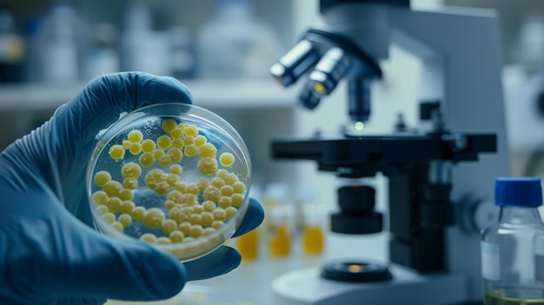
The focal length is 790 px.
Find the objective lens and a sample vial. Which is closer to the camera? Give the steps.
Objective lens: pixel (295, 62), depth ~ 58.4 cm
Sample vial: pixel (313, 229), depth ~ 83.4 cm
Comparison: 58.4 < 83.4
Closer to the camera: objective lens
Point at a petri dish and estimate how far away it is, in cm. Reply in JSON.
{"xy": [169, 178], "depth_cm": 46.0}
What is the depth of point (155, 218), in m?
0.445
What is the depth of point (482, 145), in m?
0.578
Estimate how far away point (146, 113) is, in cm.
48.3
